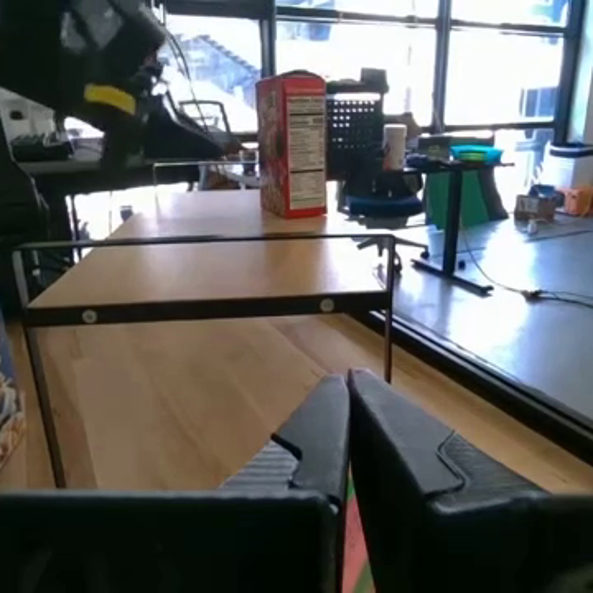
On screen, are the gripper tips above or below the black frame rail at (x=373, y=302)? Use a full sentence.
The gripper tips appear below the black frame rail at (x=373, y=302) in the shot.
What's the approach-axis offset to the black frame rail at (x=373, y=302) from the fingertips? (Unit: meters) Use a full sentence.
Projected onto the approach axis, the distance from the fingertips to the black frame rail at (x=373, y=302) comes to 0.180 meters.
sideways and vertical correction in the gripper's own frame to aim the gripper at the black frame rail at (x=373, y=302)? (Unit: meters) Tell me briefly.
It's 0.029 meters right and 0.050 meters down.
